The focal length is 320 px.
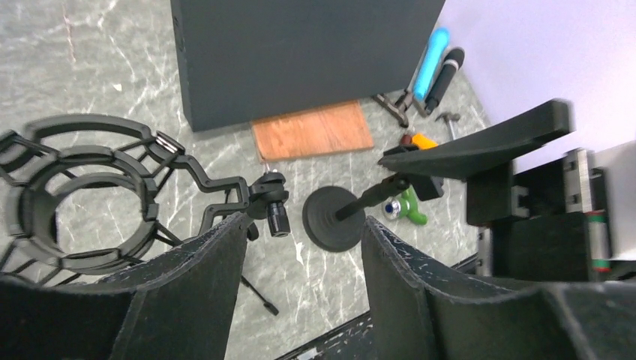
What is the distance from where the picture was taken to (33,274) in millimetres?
359

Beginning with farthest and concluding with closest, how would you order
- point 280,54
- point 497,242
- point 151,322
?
point 280,54, point 497,242, point 151,322

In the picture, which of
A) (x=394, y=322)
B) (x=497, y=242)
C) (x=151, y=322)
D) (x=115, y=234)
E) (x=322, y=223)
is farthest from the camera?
(x=322, y=223)

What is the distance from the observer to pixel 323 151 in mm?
559

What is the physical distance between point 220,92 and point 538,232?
1.285ft

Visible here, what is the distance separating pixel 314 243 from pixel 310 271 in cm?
4.4

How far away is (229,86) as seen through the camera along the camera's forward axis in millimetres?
438

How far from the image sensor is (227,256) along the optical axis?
11.4 centimetres

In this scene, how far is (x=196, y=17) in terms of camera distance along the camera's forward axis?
353 millimetres

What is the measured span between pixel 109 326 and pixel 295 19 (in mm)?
438

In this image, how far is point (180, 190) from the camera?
1.487 ft

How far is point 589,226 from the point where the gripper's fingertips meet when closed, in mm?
150

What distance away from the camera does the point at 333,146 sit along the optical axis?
0.571 m

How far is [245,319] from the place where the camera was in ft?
1.409

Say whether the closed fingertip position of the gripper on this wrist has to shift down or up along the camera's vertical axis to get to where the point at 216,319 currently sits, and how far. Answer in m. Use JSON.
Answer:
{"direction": "down", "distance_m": 0.026}

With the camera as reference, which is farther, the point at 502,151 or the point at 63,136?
the point at 63,136

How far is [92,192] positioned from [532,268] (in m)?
0.471

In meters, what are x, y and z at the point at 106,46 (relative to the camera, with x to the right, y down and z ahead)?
(-0.318, -0.203, 0.482)

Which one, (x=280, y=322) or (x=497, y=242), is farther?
(x=280, y=322)

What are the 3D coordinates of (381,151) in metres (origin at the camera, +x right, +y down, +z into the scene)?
(0.124, -0.058, 0.625)

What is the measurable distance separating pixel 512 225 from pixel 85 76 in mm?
549

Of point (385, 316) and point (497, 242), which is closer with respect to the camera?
point (385, 316)

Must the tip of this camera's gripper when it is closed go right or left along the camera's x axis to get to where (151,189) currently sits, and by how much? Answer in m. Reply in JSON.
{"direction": "left", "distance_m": 0.068}

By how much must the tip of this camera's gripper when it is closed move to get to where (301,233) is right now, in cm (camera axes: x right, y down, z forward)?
(-1.8, 6.3, 35.4)

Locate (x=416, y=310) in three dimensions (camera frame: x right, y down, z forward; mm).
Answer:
(21, 28, 70)

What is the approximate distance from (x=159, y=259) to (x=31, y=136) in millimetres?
104

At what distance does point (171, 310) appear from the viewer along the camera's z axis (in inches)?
2.75
